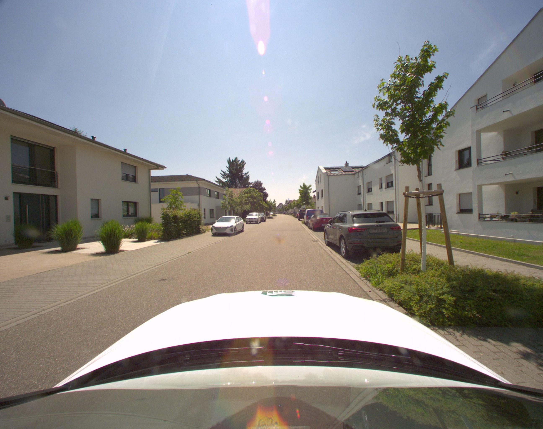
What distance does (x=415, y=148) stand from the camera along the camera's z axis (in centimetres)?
409

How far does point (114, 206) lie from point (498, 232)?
891 inches

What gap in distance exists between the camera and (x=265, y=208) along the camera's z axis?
54277 mm

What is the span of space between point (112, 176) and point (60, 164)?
2.63 meters

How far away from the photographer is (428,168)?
19.9 m

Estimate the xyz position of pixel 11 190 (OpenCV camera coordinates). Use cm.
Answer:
(-1259, -107, 969)

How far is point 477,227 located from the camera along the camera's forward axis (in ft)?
35.7

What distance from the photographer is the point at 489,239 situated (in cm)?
940

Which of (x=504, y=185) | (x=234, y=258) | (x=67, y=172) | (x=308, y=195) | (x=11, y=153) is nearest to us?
(x=234, y=258)

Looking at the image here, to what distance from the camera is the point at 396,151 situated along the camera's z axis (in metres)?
4.31

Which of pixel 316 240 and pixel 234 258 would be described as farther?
pixel 316 240

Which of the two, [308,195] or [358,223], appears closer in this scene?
[358,223]

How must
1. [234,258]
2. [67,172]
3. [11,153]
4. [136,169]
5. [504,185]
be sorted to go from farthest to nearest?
[136,169], [67,172], [504,185], [11,153], [234,258]

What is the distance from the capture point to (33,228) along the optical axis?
30.1 feet

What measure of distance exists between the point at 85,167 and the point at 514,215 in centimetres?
2410

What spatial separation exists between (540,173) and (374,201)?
58.3 feet

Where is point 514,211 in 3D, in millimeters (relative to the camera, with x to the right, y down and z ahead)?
(12585, -70, 10703)

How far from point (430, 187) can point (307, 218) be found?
40.5 feet

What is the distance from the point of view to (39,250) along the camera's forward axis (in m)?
8.85

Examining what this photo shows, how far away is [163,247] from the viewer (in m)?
10.2

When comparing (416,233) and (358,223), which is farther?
(416,233)

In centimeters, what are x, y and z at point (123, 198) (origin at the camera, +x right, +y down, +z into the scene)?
(-1127, -111, 1511)

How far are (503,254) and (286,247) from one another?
7212 mm
